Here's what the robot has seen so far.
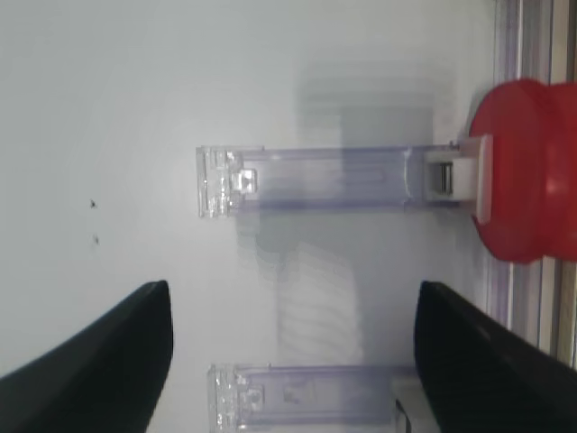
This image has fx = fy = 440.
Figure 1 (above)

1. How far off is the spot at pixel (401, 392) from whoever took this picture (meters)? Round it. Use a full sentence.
From the viewpoint of this photo, the spot at pixel (401, 392) is 0.25 meters away.
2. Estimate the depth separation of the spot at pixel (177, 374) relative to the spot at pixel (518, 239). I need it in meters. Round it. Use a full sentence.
Seen from the camera, the spot at pixel (177, 374) lies further off than the spot at pixel (518, 239) by about 0.08 meters.
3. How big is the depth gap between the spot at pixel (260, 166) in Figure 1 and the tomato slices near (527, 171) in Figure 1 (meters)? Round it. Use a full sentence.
The additional distance from the camera to the spot at pixel (260, 166) in Figure 1, beyond the tomato slices near (527, 171) in Figure 1, is 0.07 meters.
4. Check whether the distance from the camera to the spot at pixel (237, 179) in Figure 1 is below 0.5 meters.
Yep.
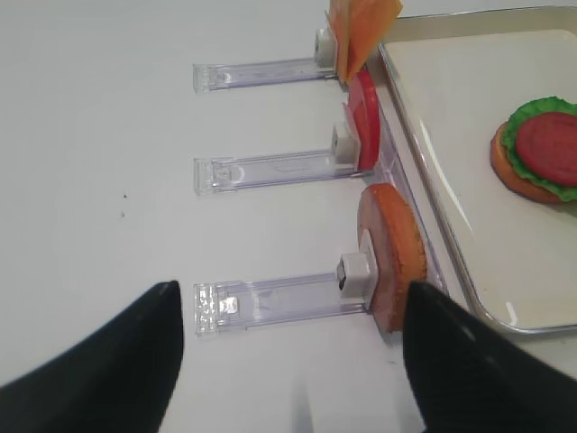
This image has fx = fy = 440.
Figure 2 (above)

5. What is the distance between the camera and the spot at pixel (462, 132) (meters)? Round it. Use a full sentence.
The spot at pixel (462, 132) has a depth from the camera of 0.43 meters.
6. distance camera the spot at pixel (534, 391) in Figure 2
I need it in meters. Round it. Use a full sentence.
The distance from the camera to the spot at pixel (534, 391) in Figure 2 is 0.07 meters.
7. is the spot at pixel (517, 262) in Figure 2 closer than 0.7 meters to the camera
Yep.
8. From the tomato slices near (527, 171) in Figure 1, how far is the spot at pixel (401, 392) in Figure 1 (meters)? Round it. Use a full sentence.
The distance from the tomato slices near (527, 171) in Figure 1 to the spot at pixel (401, 392) in Figure 1 is 0.15 meters.
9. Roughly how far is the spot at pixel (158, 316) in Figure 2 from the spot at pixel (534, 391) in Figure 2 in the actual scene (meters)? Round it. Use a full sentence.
The spot at pixel (158, 316) in Figure 2 and the spot at pixel (534, 391) in Figure 2 are 0.08 meters apart.
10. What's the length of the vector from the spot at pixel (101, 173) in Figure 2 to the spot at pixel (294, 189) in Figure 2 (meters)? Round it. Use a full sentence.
Measured point to point, the spot at pixel (101, 173) in Figure 2 and the spot at pixel (294, 189) in Figure 2 are 0.18 meters apart.
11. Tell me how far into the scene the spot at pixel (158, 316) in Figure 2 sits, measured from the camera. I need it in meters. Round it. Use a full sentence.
The spot at pixel (158, 316) in Figure 2 sits 0.10 meters from the camera.
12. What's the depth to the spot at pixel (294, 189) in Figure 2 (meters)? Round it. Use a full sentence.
The spot at pixel (294, 189) in Figure 2 appears at a camera distance of 0.40 meters.
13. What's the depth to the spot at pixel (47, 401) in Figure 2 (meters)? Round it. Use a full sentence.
In camera coordinates, the spot at pixel (47, 401) in Figure 2 has a depth of 0.07 meters.
